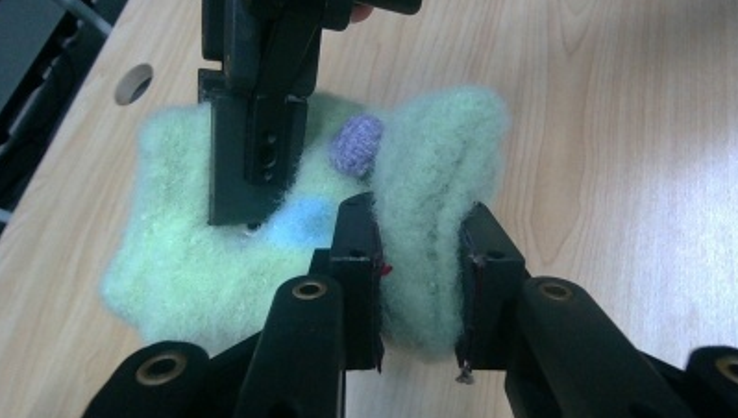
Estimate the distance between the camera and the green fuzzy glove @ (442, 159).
8.5 cm
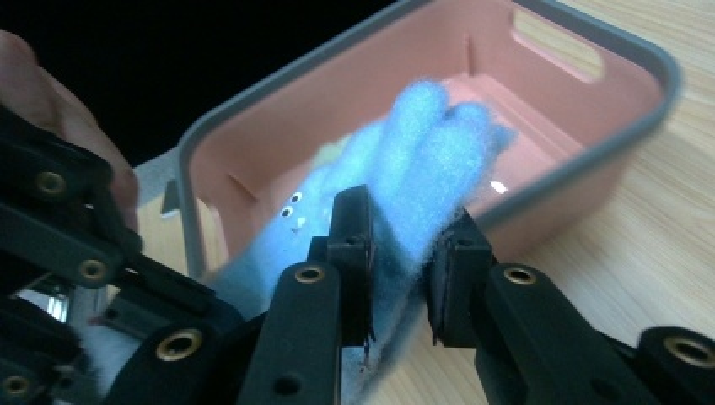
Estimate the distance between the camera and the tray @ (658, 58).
17.5 cm
